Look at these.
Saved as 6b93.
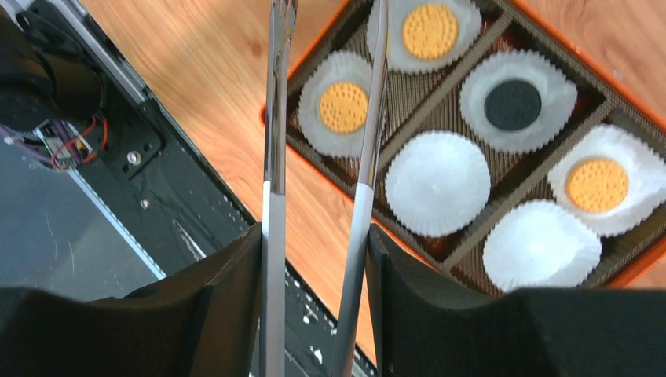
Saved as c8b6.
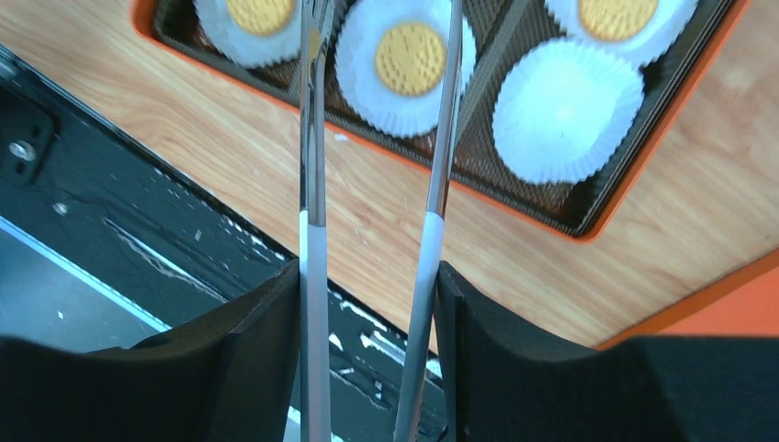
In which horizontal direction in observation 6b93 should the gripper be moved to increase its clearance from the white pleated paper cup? left
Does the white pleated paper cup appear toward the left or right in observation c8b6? right
